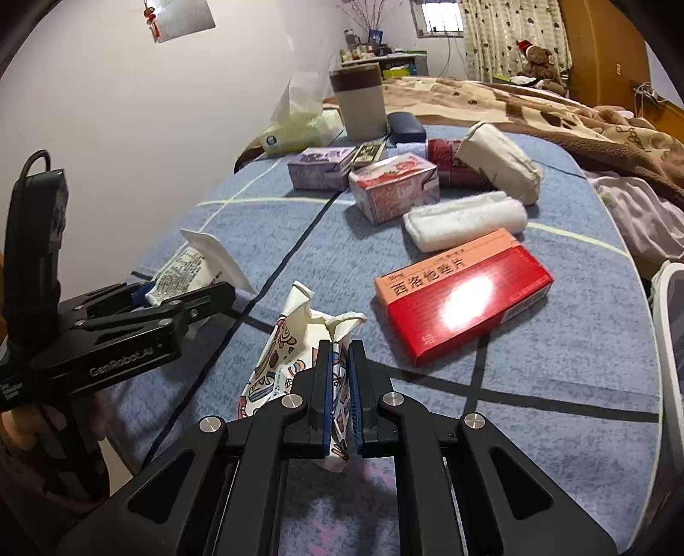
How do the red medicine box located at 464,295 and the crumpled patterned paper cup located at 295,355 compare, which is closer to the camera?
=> crumpled patterned paper cup
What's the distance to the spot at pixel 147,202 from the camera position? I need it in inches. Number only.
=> 37.5
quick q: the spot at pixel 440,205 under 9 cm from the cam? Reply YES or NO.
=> NO
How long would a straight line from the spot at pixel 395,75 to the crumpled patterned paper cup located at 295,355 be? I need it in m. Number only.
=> 2.471
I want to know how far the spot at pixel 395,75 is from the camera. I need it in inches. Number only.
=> 66.6
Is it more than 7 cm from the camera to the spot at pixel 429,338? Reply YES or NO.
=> YES
